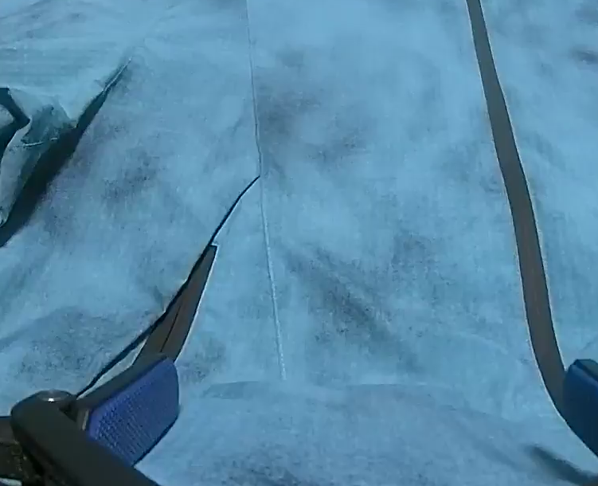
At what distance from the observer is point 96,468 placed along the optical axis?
7.8 cm

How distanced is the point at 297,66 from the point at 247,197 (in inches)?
5.21

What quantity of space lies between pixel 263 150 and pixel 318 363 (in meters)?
0.138

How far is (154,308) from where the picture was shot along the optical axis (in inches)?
11.04

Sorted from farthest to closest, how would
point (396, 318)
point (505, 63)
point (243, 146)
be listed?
point (505, 63) → point (243, 146) → point (396, 318)

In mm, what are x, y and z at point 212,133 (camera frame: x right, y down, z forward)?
(-53, -66, 353)

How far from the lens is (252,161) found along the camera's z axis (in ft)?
1.090

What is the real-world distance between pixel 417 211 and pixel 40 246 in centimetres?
21.0

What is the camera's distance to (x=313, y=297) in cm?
28.1

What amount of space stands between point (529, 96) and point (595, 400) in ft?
1.010

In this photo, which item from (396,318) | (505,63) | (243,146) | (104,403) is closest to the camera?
(104,403)

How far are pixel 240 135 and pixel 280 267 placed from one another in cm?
9.9

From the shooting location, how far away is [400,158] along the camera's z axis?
34.5 centimetres

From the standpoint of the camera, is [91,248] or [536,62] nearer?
[91,248]

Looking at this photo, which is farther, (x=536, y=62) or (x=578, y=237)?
(x=536, y=62)

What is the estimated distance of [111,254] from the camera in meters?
0.306

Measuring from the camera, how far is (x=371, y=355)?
262mm

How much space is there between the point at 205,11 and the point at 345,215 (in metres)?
0.220

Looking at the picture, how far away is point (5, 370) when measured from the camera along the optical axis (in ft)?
0.769

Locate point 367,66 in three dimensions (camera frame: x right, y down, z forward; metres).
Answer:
(0.046, -0.122, 0.398)

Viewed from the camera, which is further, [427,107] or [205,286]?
[427,107]

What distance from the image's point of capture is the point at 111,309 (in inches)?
11.06

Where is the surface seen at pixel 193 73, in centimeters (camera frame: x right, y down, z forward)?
(-7.4, -11.5, 39.1)
